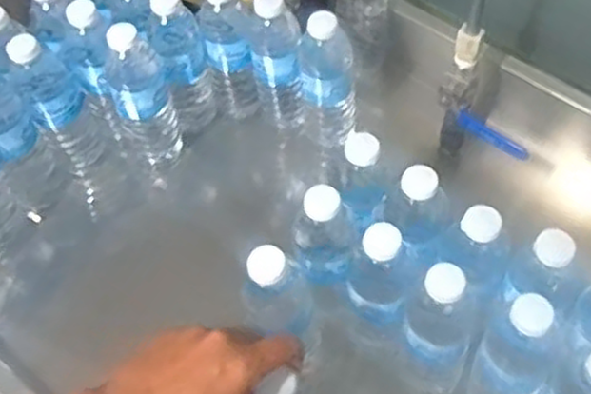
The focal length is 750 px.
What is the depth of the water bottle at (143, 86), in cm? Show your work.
Edges: (122, 21), (162, 166)
True span ≈ 17.1 cm
Apparent span = √((162 − 122)² + (166 − 21)²) = 150 px
Depth = focal length × true span / apparent span = 750 × 17.1 / 150 = 85.5 cm
